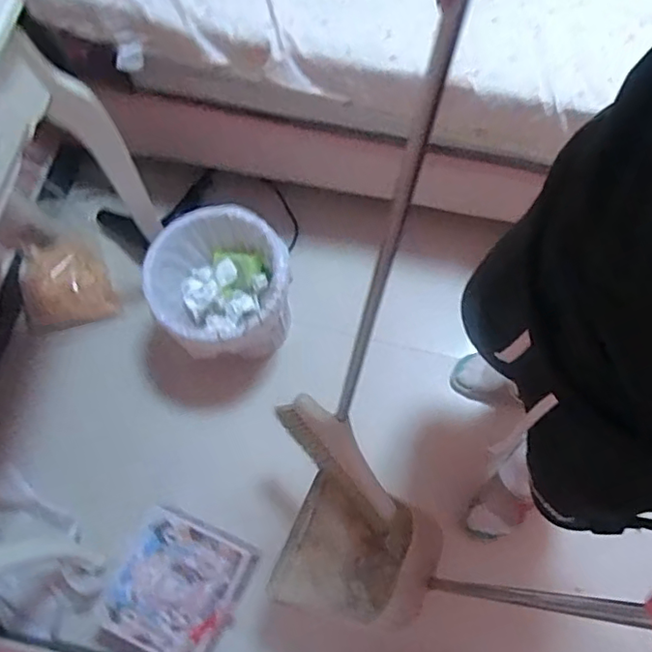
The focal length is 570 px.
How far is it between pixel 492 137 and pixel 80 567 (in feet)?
3.97

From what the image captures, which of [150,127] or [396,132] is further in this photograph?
[150,127]

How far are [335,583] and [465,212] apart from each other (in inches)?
33.63

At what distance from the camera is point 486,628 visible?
3.957 ft

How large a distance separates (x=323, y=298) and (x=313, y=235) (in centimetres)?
16.2

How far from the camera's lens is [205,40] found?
1086 millimetres

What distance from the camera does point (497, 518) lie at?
114.6 cm

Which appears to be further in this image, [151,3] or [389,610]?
[151,3]

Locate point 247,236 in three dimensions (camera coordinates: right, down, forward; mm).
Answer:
(-151, -174, 1248)

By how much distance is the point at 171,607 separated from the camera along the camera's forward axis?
1117 mm

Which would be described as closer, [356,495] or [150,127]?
[356,495]

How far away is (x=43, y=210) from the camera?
1.48 metres

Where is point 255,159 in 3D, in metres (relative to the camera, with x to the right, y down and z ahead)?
(-0.150, -0.376, 1.441)

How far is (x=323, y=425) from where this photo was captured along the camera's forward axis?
3.329 ft

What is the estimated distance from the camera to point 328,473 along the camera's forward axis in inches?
40.23

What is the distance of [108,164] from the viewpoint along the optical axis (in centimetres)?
140.8

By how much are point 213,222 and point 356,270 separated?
0.40 metres

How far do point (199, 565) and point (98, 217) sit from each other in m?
0.89

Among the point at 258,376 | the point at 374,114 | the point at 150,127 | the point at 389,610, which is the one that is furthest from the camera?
the point at 258,376

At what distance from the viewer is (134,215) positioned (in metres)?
1.52

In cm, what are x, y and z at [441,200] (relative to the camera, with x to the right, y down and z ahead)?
(26.1, -26.9, 128.7)

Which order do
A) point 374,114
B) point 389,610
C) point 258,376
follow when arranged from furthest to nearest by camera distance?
point 258,376 → point 374,114 → point 389,610

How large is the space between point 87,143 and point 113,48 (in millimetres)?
180
